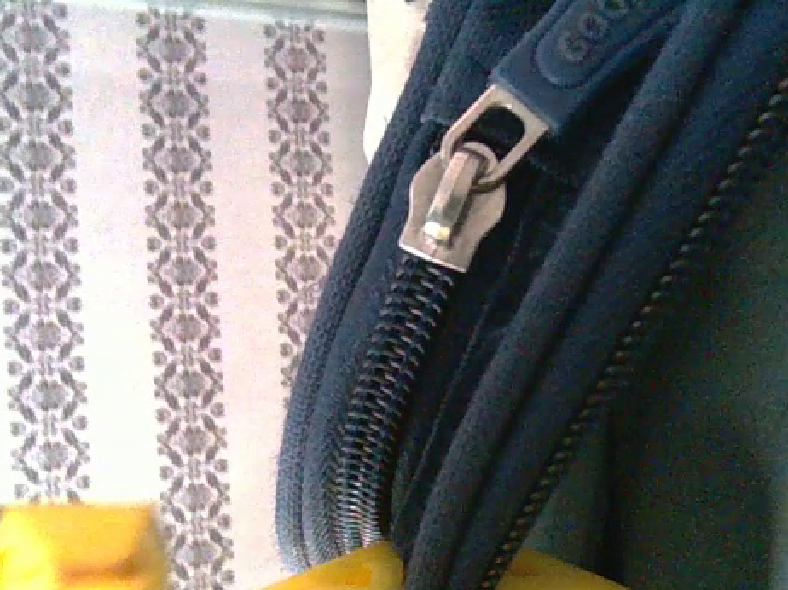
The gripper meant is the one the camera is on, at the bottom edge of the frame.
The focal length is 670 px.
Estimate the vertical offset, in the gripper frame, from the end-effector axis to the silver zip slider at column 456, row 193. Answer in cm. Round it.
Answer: up 5 cm
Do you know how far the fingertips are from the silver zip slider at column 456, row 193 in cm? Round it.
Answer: about 5 cm
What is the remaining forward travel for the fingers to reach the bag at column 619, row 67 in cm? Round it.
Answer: about 1 cm
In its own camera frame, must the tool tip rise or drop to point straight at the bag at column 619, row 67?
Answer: up
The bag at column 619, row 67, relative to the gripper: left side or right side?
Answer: right
